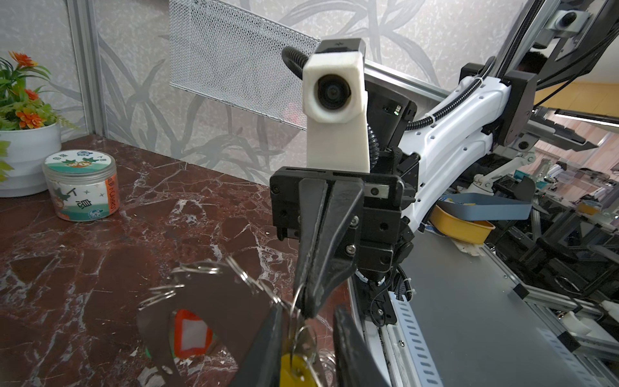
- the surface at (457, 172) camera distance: 14.3 inches
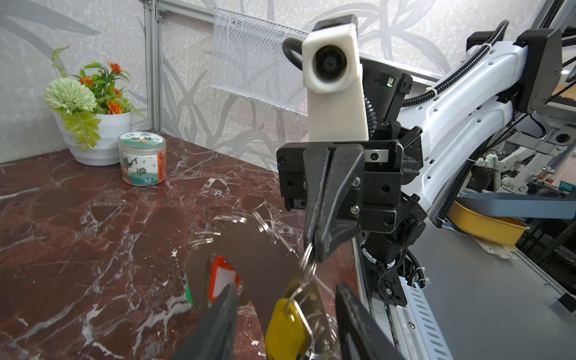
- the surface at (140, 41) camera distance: 24.8 inches
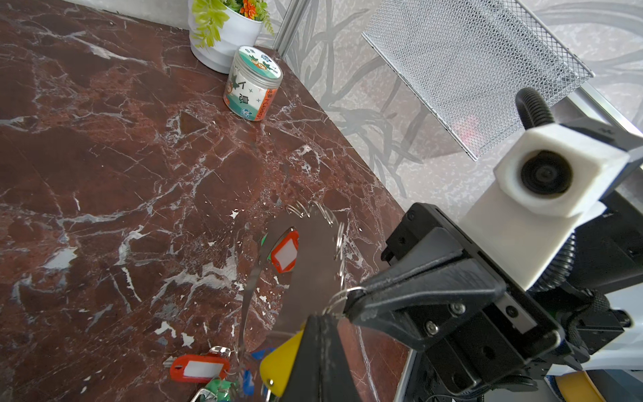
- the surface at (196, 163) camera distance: 12.5 inches
